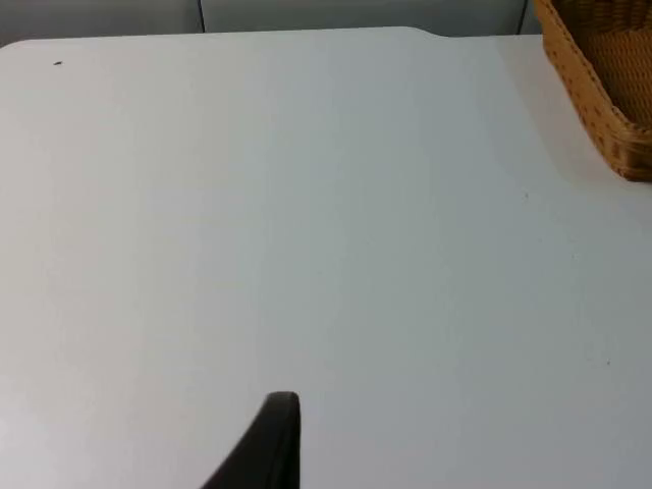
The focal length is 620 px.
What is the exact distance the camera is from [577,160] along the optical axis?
60.5cm

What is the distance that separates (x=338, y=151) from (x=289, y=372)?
0.823ft

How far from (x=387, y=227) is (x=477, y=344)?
135mm

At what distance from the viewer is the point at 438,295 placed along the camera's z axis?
49.7 centimetres

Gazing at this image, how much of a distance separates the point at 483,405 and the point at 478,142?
291 millimetres

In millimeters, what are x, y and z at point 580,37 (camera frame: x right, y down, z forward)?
(294, -257, 742)

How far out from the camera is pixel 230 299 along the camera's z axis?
49.6 cm

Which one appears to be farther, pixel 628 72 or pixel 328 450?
pixel 628 72

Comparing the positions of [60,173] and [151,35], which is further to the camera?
[151,35]

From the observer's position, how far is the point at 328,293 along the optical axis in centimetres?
49.9

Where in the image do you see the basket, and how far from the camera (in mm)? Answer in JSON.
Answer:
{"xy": [600, 92], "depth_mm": 566}

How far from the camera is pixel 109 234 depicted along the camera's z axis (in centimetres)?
54.2

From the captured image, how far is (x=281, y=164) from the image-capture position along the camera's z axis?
603 mm

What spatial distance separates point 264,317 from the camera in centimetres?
48.4

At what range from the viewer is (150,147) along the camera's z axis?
619mm

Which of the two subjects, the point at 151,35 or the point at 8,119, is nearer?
the point at 8,119

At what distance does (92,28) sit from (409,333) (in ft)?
1.999

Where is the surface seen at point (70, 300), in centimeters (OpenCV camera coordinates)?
(-20.4, 3.5, 49.6)
